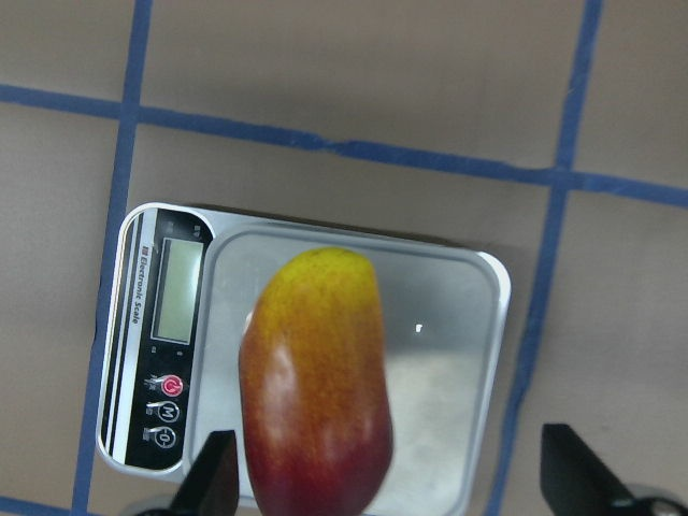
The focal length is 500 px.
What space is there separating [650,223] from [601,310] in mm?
54

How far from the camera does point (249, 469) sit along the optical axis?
0.20 m

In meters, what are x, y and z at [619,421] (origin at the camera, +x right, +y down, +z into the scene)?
(0.152, 0.090, 0.277)

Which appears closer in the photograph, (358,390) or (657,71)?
(358,390)

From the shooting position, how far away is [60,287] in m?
0.29

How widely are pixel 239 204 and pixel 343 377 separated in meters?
0.13

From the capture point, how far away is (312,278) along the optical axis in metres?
0.20

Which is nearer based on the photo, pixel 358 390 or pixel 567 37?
pixel 358 390

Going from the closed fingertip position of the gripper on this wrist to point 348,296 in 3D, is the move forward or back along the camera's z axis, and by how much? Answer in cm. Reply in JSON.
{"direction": "forward", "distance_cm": 4.0}

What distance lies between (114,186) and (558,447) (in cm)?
25.6

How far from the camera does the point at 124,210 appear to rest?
28.2 centimetres

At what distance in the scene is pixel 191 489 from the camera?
0.11 metres

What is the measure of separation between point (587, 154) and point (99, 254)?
0.28m

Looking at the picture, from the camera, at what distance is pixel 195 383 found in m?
0.25

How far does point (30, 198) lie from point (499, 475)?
0.31m

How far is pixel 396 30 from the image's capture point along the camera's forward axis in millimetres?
268

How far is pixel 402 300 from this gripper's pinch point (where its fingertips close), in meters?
0.09

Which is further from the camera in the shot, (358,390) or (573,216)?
(573,216)

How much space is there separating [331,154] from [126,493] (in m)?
0.23

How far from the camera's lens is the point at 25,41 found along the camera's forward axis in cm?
27.8

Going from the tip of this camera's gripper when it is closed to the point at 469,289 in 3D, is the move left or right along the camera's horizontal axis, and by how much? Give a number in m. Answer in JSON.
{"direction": "right", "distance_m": 0.046}

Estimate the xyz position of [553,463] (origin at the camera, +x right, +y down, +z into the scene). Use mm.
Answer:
(57, 56, 137)

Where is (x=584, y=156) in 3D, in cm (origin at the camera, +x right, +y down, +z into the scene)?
(12.8, -5.6, 26.9)

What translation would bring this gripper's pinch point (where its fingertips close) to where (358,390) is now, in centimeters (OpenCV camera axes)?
(-0.8, -0.7, 3.0)

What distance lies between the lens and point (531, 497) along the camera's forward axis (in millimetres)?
282
